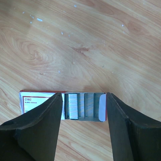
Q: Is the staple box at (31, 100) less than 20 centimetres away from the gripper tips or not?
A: Yes.
